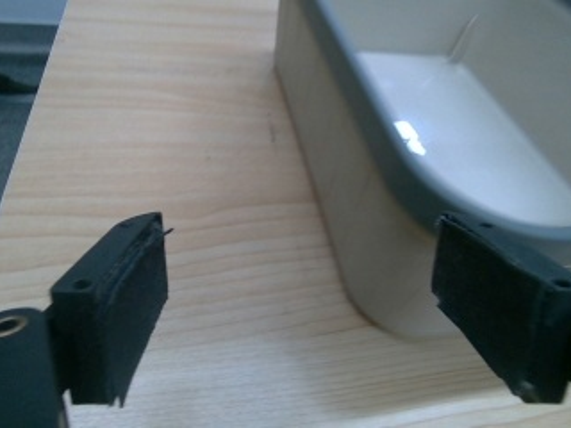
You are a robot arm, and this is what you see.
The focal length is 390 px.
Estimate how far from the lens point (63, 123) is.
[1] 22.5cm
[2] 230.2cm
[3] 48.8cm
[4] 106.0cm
[1]
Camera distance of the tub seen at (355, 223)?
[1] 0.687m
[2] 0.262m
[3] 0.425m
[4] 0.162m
[4]
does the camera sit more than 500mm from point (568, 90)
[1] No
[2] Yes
[1]
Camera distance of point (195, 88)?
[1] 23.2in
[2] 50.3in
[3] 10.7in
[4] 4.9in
[3]
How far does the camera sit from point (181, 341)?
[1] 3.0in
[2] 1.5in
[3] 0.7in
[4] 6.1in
[4]
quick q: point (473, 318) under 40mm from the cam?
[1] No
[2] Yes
[1]
